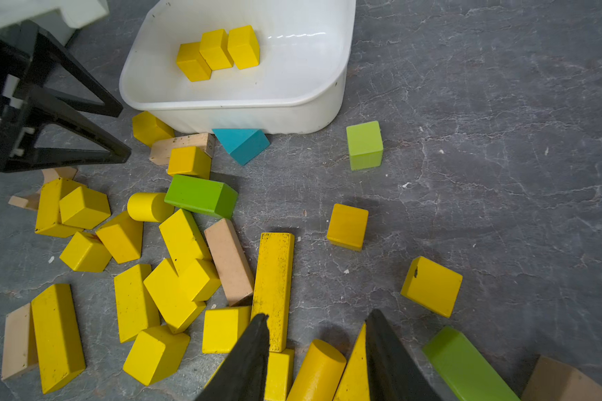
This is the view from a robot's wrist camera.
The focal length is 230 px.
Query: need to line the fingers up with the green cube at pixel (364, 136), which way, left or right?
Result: Right.
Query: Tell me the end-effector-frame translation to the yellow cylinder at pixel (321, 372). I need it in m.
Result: 0.004 metres to the right; 0.091 metres down; 0.035 metres forward.
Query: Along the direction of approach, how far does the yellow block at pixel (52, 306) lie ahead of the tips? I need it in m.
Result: 0.101 metres.
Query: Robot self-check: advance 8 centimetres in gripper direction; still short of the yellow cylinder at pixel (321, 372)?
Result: No.
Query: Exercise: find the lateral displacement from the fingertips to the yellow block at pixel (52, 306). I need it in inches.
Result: 10.6 inches to the left.
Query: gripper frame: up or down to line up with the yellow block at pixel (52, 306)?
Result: Down.
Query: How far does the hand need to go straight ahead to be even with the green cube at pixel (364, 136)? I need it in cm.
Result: 15.3 centimetres.
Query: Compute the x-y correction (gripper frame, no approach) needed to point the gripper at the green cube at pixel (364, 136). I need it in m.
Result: 0.045 metres to the right; 0.041 metres up.
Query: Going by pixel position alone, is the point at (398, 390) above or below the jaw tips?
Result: Below.
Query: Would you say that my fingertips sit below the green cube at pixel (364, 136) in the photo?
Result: Yes.
